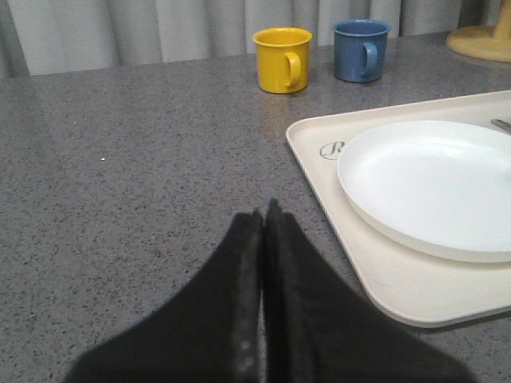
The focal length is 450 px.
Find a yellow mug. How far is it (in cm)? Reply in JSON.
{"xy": [282, 47], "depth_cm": 55.1}
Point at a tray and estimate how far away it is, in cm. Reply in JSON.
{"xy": [425, 291], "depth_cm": 29.6}
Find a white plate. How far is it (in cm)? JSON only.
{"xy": [458, 191], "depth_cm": 38.4}
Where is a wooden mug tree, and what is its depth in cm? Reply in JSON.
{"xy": [502, 42], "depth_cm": 70.4}
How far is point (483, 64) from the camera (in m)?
0.66
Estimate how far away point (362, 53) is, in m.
0.59
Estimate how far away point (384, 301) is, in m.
0.29
